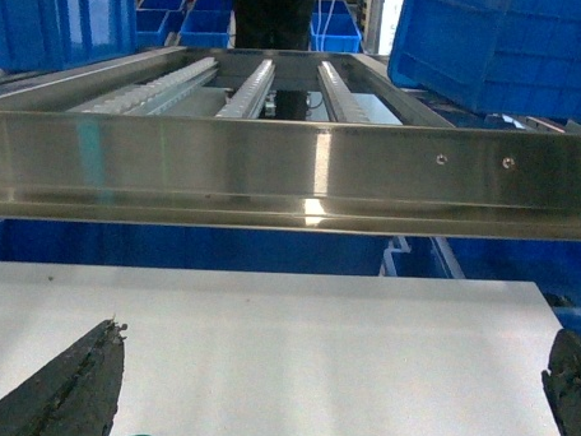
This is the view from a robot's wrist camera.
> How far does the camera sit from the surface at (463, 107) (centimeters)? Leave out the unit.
53.7
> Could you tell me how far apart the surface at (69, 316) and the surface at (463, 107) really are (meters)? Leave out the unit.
0.441
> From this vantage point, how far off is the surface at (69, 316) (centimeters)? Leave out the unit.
46.5
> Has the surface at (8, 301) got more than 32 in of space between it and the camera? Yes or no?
No.
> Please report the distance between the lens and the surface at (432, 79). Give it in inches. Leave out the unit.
23.2
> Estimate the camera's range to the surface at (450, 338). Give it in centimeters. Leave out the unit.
46.5
